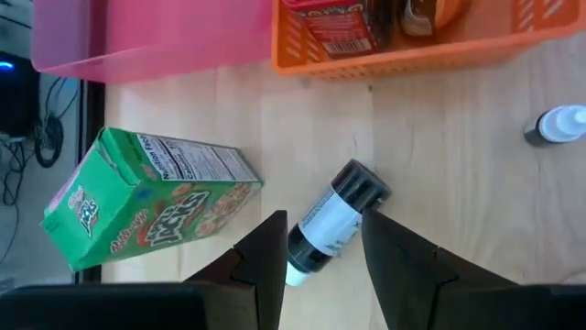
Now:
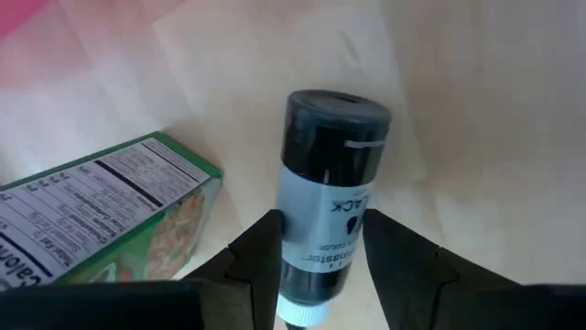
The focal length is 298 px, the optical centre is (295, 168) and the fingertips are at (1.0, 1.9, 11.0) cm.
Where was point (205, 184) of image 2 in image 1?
[254, 183]
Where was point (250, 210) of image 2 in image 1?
[270, 211]
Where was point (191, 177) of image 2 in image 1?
[249, 176]
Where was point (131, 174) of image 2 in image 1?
[224, 160]
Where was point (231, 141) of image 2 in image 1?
[275, 167]
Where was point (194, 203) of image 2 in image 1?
[244, 191]
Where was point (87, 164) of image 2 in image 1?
[207, 146]
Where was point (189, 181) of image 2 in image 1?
[247, 177]
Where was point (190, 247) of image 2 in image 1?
[224, 221]
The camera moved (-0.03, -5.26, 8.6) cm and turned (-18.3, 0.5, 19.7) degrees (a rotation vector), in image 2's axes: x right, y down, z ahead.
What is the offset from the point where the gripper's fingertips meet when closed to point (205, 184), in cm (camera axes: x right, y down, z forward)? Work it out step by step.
Same point in image 1: (254, 183)
Lens distortion: small
Without the rotation = (254, 183) rotated by (18.3, -0.5, -19.7) degrees = (241, 102)
Shift in y = 102 - 184 = -82 px
Pixels from centre = 102 - 168 = -66 px
Depth = (focal length * move down - pixels from centre * move ahead) / shift = (298 * (-5.26) - (-66) * 8.6) / (-82) = (-1567.48 - (-567.6)) / (-82) = -999.88 / (-82) = 12.2 cm
Right of the camera = (x - centre x) * depth / focal length = (205 - 295) * 12.2 / 298 = -3.7 cm
Down from the camera = (y - centre y) * depth / focal length = (184 - 168) * 12.2 / 298 = 0.7 cm
From the fingertips = (right, down, depth) - fingertips = (-3.7, 0.7, 12.2) - (1.0, 1.9, 11.0) = (-4.7, -1.2, 1.2) cm
Between the fingers? no
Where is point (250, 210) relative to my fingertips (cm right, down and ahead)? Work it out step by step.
Same point in image 1: (270, 211)
Lens distortion: small
Without the rotation = (270, 211) rotated by (18.3, -0.5, -19.7) degrees = (267, 123)
Shift in y = 123 - 210 = -87 px
Pixels from centre = 123 - 168 = -45 px
Depth = (focal length * move down - pixels from centre * move ahead) / shift = (298 * (-5.26) - (-45) * 8.6) / (-87) = (-1567.48 - (-387)) / (-87) = -1180.48 / (-87) = 13.6 cm
Right of the camera = (x - centre x) * depth / focal length = (250 - 295) * 13.6 / 298 = -2.1 cm
Down from the camera = (y - centre y) * depth / focal length = (210 - 168) * 13.6 / 298 = 1.9 cm
From the fingertips = (right, down, depth) - fingertips = (-2.1, 1.9, 13.6) - (1.0, 1.9, 11.0) = (-3.1, 0.0, 2.6) cm
Between the fingers? no
